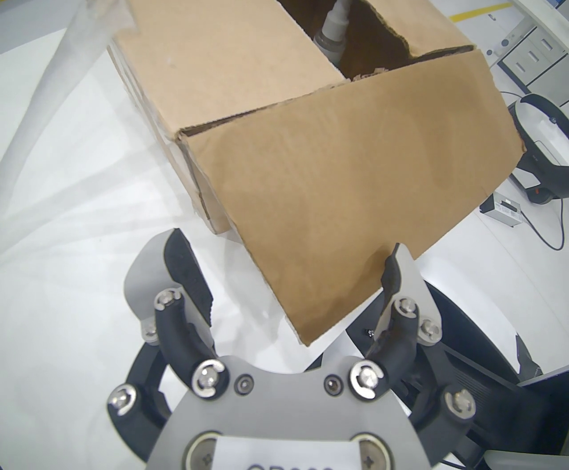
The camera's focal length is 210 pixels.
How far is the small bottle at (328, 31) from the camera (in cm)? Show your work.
Actual span ≈ 2.9 cm
Edges: (319, 30), (345, 33)
Apparent span = √((345 − 319)² + (33 − 30)²) = 26 px
Depth = focal length × actual span / apparent span = 210 × 2.9 / 26 = 23.4 cm
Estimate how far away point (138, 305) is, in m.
0.084
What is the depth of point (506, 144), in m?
0.192
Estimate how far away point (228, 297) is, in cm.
23.0
